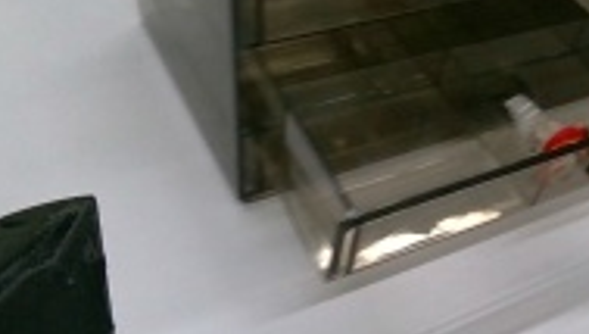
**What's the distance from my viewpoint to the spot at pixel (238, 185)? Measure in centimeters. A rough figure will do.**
26

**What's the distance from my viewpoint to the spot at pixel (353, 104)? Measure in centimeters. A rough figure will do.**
25

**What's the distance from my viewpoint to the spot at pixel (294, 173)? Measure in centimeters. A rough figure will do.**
22

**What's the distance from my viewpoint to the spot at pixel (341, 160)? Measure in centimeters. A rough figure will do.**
28

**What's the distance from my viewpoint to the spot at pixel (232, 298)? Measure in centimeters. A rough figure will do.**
24

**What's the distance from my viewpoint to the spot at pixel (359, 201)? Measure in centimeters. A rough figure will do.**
27

